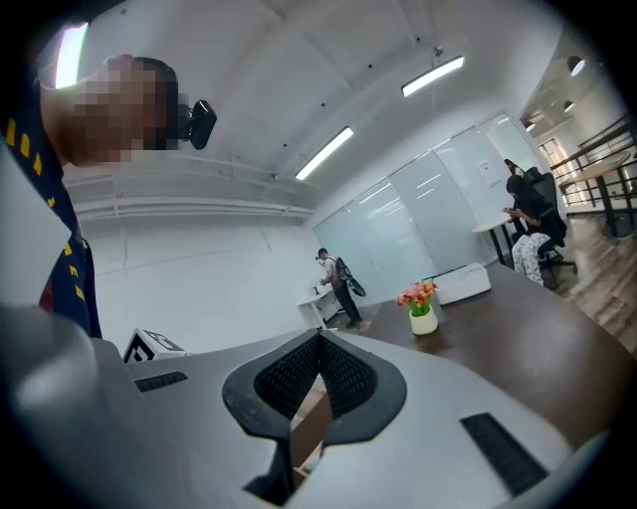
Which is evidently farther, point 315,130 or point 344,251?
point 344,251

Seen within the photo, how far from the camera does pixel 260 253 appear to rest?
278.0cm

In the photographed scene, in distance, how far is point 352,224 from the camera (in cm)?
323.5

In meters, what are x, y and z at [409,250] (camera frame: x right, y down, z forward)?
(1.702, -0.107, 2.635)

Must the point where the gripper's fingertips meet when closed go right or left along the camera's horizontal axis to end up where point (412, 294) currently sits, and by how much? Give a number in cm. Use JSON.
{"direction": "right", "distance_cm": 34.3}

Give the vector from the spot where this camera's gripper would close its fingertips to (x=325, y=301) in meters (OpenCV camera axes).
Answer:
(0.132, 0.997, 3.228)

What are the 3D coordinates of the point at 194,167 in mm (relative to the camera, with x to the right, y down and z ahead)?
(-2145, -1506, 1903)

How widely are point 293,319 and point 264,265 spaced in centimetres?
115.2

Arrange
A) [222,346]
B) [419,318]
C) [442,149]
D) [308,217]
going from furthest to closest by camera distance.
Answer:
[308,217]
[442,149]
[222,346]
[419,318]

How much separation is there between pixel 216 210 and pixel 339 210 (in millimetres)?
2493

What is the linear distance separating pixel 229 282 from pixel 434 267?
3.583 metres

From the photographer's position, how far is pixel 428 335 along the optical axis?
45.0 centimetres

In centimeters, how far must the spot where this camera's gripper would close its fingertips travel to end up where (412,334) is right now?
61.3

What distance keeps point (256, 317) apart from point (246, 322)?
0.610ft

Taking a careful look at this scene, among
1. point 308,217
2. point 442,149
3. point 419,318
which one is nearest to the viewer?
point 419,318

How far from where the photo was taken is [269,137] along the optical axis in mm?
2256

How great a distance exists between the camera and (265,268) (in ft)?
8.926

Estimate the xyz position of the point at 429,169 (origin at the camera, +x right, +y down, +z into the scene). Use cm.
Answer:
(199.1, -157.7, 217.7)

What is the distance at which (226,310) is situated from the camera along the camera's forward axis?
77.94 inches

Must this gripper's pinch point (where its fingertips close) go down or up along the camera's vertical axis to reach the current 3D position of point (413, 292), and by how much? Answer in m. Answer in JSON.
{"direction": "down", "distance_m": 0.084}

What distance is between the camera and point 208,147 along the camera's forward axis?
1.824m

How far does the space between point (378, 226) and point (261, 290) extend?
2.562 m

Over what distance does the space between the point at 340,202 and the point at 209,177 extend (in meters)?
2.807

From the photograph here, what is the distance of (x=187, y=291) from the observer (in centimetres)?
168.9

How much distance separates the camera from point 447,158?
1.943m

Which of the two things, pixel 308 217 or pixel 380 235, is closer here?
pixel 380 235

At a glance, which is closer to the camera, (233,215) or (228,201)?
(228,201)
